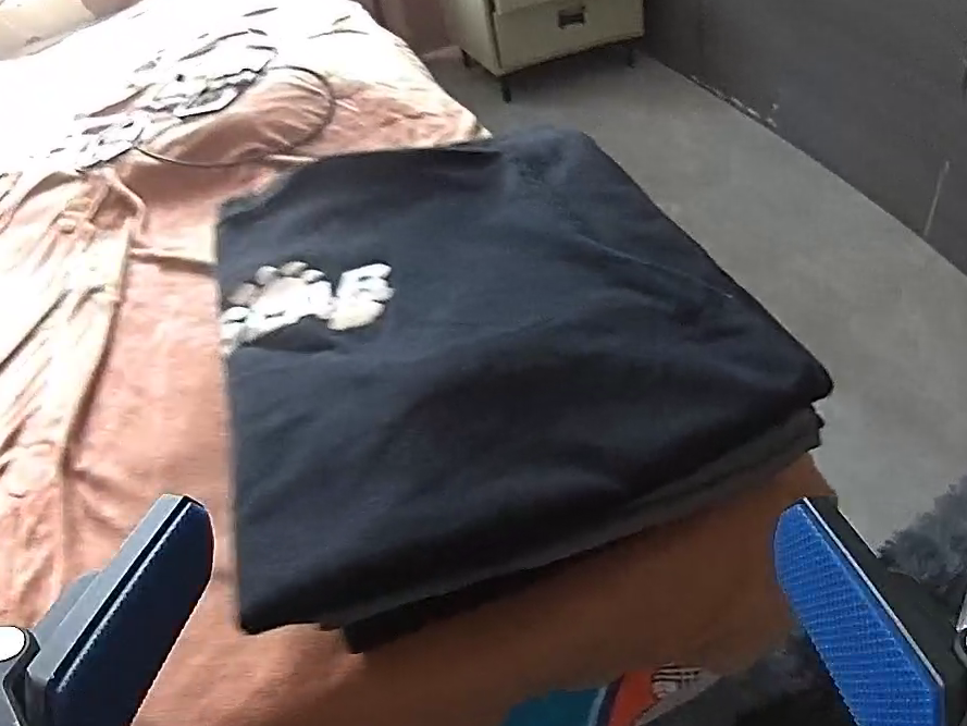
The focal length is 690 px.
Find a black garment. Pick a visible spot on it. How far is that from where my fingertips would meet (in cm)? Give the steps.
Where the fingertips would meet: at (498, 503), depth: about 12.9 cm
Black garment: at (559, 357), depth: about 35.1 cm
Forward = object depth - fingertip depth = 35.1 - 12.9 = 22.2 cm
Right of the fingertips: about 3.3 cm
Down from the fingertips: about -1.4 cm
Distance = sqrt(forward^2 + right^2 + down^2) = sqrt(22.2^2 + 3.3^2 + (-1.4)^2) = 22.5 cm
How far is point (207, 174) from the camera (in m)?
0.720
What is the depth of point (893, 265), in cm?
117.1
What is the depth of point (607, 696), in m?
0.338
